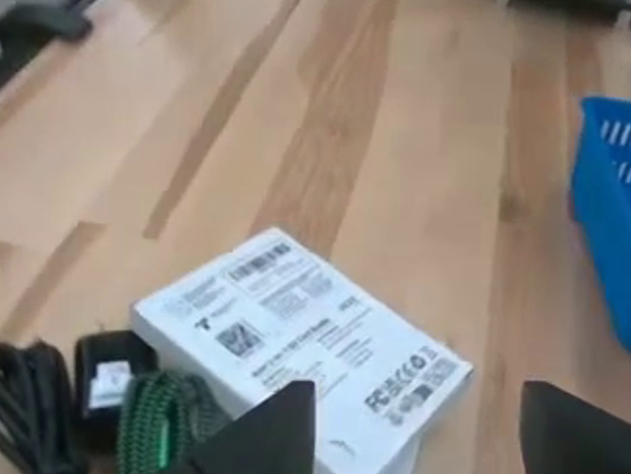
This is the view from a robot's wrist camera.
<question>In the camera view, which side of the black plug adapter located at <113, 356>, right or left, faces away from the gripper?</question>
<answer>Left.</answer>
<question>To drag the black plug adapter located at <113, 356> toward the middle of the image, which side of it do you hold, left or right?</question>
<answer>Right.</answer>
